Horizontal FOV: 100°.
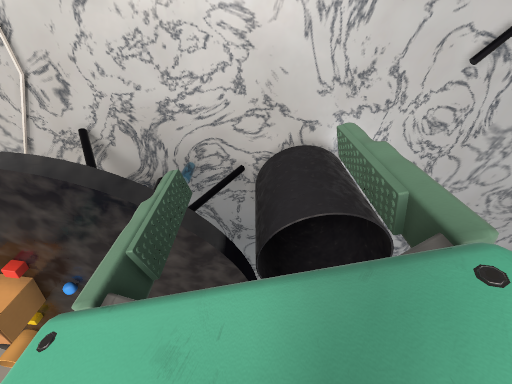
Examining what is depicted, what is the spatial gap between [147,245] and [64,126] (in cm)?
139.9

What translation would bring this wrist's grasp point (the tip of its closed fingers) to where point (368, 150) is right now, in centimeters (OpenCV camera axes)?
(5.1, 0.0, -4.5)

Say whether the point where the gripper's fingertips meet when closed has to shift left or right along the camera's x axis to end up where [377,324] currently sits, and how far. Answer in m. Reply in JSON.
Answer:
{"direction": "right", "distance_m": 0.019}

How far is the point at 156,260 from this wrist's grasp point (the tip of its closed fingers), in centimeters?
8.2

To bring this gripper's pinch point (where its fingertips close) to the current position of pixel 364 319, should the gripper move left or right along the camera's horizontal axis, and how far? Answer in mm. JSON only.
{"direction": "right", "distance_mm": 18}

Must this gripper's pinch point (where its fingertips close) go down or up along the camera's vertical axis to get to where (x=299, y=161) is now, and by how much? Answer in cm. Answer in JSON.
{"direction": "up", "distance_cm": 12.4}

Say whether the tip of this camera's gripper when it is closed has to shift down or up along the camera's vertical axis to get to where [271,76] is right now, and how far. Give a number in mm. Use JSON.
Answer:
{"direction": "up", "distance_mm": 497}

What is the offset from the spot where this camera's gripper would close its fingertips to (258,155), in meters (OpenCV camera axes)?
(0.013, -0.182, 1.049)

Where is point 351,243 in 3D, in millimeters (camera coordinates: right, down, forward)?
(494, 267, 1118)

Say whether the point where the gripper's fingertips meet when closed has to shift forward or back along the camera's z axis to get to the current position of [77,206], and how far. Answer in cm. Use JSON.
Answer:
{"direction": "forward", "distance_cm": 28.7}

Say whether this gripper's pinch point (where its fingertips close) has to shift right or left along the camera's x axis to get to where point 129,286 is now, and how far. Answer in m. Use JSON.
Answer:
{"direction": "left", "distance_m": 0.053}

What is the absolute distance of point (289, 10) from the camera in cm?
83.3

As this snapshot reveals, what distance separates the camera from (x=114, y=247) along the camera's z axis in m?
0.095

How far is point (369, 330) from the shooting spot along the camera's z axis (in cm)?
3.6

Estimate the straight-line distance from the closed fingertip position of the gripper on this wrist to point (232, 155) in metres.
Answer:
1.072

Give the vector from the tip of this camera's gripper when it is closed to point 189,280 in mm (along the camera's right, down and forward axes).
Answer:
(-182, 260, 442)

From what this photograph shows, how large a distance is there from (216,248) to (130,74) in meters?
0.918

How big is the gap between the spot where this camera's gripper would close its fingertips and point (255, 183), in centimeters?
113.7

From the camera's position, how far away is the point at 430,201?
0.067 meters

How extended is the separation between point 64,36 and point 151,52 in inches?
13.42
